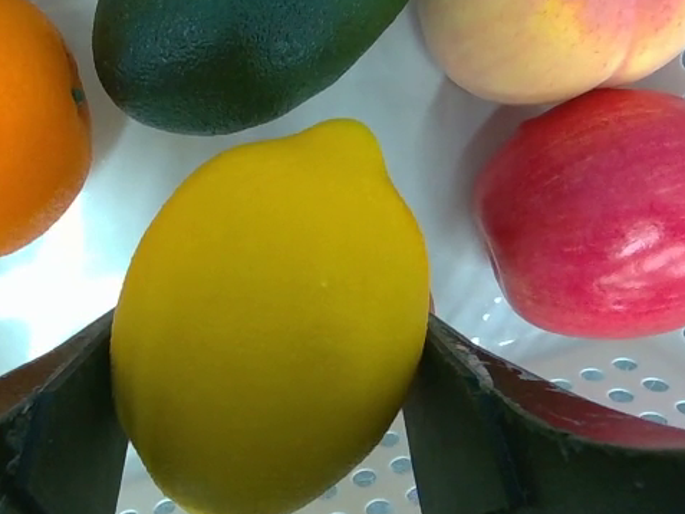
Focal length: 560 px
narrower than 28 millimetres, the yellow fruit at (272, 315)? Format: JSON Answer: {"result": false}
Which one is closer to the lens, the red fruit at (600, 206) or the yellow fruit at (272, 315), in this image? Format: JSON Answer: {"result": "yellow fruit"}
